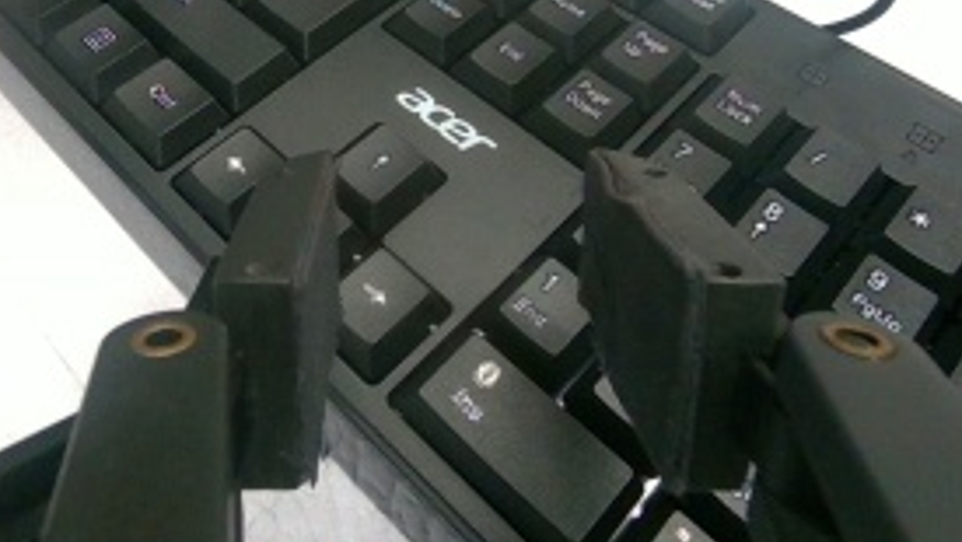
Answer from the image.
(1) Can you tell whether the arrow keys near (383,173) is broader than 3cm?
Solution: no
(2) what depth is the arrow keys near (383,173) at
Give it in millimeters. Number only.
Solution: 141
